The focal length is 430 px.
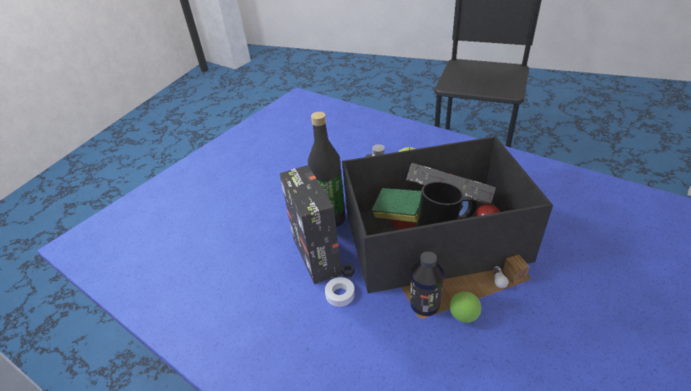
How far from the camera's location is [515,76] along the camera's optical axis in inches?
89.28

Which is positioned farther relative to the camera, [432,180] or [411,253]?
[432,180]

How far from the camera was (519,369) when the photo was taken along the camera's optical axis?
780 mm

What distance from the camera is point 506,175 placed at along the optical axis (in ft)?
3.337

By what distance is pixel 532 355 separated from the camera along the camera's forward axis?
0.798 metres

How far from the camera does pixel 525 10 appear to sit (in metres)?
2.193

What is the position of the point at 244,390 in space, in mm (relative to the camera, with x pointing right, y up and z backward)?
(-183, -354, -786)

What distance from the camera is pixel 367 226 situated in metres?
1.081

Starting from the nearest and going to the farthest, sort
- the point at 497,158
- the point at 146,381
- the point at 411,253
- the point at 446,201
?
1. the point at 411,253
2. the point at 446,201
3. the point at 497,158
4. the point at 146,381

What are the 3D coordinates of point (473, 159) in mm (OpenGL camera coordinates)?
(319, 90, -1077)

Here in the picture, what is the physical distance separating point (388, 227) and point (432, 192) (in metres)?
0.185

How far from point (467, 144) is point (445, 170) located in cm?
8.5

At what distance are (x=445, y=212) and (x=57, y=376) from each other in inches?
65.24

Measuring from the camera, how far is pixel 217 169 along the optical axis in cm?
132.4

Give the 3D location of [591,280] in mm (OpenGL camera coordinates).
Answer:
(520, -180, -914)

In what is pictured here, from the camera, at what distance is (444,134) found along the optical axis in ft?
4.519

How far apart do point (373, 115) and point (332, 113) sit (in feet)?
0.487

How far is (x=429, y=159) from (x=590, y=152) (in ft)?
6.132

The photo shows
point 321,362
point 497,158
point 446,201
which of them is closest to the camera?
point 321,362

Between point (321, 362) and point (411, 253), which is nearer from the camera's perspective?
point (321, 362)

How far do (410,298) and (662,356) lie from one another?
45.7cm

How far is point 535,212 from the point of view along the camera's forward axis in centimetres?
85.7
